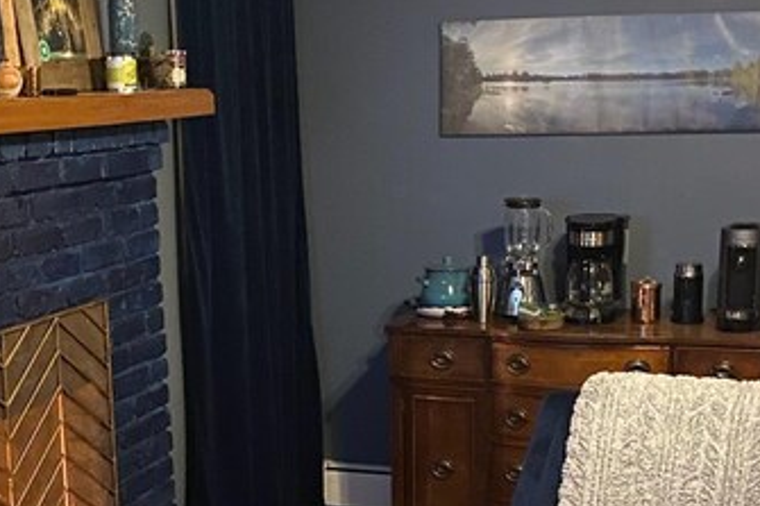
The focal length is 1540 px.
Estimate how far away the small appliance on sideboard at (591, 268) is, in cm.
516.0
